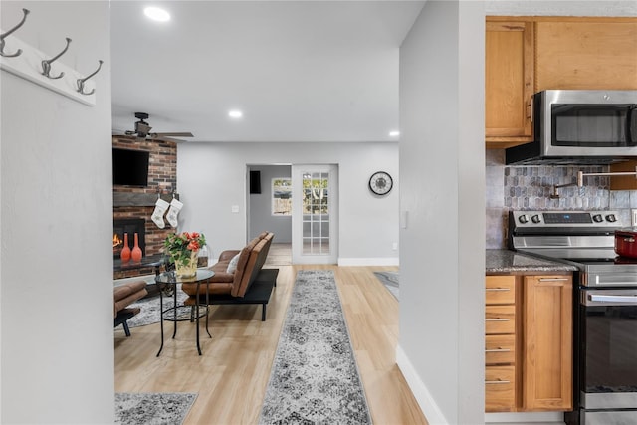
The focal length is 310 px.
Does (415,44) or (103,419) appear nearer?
(103,419)

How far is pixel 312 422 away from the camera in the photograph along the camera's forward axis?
1.82 m

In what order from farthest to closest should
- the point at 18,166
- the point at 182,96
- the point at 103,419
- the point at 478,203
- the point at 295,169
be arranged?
the point at 295,169 > the point at 182,96 > the point at 478,203 > the point at 103,419 > the point at 18,166

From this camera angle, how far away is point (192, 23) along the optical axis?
215 centimetres

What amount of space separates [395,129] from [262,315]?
3.68 m

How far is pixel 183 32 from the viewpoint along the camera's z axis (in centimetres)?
226

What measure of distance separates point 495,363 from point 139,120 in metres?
5.08

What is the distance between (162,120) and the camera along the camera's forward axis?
15.4 feet

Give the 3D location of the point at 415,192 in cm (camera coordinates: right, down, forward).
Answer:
(65, -13, 210)

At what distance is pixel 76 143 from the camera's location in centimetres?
105

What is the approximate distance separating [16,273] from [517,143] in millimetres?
2571

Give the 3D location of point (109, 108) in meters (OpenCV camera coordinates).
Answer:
(-0.83, -0.41, 1.24)

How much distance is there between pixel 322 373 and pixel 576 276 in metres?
1.75

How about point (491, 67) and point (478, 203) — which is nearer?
point (478, 203)

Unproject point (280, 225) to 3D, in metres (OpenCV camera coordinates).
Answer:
(-1.23, 0.41, 9.98)

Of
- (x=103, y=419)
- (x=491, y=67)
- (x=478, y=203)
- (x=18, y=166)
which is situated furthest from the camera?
(x=491, y=67)

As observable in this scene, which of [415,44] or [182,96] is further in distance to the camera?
[182,96]

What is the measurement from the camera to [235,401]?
2.02 m

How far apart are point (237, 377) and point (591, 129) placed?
289 cm

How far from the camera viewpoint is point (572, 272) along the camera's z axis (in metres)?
1.75

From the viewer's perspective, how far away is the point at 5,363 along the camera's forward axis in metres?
0.79

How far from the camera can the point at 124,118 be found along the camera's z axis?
15.1ft

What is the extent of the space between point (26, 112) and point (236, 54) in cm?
203
